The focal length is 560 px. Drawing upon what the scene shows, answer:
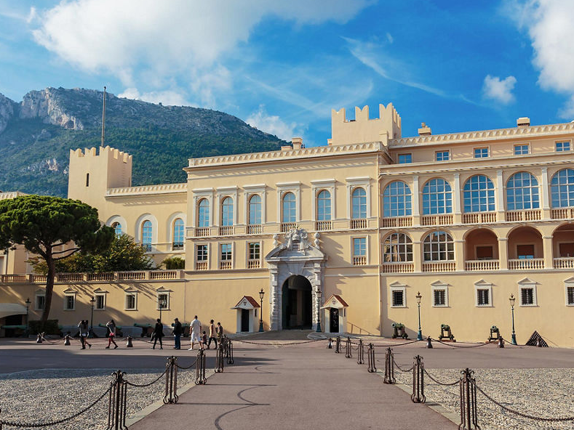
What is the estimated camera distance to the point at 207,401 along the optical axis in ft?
40.6

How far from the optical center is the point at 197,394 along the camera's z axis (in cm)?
1340

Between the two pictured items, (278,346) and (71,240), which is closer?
(278,346)

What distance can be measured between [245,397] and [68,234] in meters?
34.5

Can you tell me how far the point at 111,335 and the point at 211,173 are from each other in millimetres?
17585

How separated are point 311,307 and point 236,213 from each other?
416 inches

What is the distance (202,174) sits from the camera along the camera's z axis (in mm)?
46424

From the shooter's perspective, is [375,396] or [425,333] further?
[425,333]

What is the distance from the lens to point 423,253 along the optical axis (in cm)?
3982

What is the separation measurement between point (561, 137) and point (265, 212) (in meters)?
23.1

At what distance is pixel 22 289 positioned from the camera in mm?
48869

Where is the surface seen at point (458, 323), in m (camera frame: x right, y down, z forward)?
(11.59, 7.35, 37.30)

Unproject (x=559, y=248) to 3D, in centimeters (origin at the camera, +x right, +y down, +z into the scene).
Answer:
(1957, 239, 3966)

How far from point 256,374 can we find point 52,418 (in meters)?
8.33

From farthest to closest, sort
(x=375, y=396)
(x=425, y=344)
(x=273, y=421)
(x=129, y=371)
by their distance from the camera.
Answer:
1. (x=425, y=344)
2. (x=129, y=371)
3. (x=375, y=396)
4. (x=273, y=421)

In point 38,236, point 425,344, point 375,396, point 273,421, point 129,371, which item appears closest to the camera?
point 273,421

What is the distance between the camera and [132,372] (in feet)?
59.3

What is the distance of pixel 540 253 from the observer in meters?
39.7

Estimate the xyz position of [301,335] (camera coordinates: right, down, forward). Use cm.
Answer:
(102, 840, 3869)

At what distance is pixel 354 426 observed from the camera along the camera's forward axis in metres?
9.50

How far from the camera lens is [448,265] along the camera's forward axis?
38607mm

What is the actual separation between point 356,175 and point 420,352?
684 inches

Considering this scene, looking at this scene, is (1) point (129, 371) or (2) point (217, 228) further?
(2) point (217, 228)
